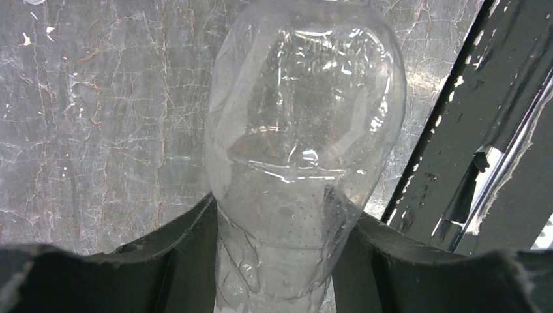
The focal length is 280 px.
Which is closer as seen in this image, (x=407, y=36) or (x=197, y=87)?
(x=407, y=36)

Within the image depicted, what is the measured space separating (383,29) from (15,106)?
33.3cm

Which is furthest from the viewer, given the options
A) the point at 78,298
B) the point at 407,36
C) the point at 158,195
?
the point at 158,195

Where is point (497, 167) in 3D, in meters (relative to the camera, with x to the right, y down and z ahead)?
(0.174, 0.009, 0.224)

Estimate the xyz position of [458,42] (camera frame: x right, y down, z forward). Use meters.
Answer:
(0.135, -0.088, 0.213)

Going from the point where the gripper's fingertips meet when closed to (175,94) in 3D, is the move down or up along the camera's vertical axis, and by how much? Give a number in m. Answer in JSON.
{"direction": "up", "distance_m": 0.073}

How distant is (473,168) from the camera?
22.8 cm

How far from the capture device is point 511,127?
0.719 ft

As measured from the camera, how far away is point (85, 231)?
0.277 meters

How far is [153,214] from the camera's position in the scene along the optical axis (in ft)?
0.871

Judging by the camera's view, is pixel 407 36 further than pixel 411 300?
Yes

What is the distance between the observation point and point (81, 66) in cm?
24.8

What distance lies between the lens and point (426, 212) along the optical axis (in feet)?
0.781

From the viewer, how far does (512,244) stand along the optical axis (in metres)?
0.231

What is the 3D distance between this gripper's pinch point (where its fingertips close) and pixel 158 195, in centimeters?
15.9

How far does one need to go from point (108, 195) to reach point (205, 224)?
21.7cm

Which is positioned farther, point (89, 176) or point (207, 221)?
point (89, 176)

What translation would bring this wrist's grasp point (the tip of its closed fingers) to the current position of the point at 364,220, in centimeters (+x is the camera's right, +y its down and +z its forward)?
(3.2, 0.4, -4.9)

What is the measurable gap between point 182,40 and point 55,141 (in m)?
0.157

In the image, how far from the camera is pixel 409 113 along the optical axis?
22.6 centimetres

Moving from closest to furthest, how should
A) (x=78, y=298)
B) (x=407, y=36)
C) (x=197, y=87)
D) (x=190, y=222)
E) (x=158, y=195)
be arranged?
(x=78, y=298) → (x=190, y=222) → (x=407, y=36) → (x=197, y=87) → (x=158, y=195)

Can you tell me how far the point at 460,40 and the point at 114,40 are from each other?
0.282m

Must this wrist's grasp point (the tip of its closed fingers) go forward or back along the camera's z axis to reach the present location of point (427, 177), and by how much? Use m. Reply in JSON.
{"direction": "forward", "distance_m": 0.084}

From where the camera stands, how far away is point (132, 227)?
0.888ft

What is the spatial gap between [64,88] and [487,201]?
1.243ft

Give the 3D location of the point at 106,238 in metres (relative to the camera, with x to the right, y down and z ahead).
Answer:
(-0.172, 0.080, 0.276)

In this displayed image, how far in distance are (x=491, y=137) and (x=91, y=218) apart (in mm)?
364
